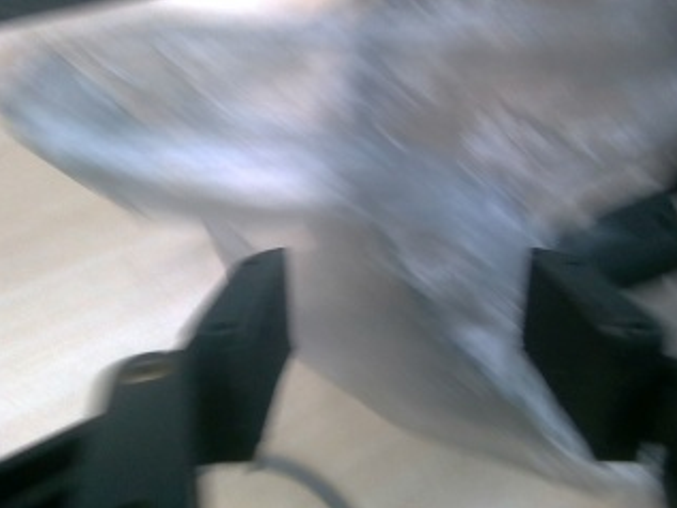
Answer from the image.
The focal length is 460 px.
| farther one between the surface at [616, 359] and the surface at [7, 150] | the surface at [7, 150] |
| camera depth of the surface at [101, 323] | 345 millimetres |
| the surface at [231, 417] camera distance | 71 millimetres |
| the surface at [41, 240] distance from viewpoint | 356 millimetres |
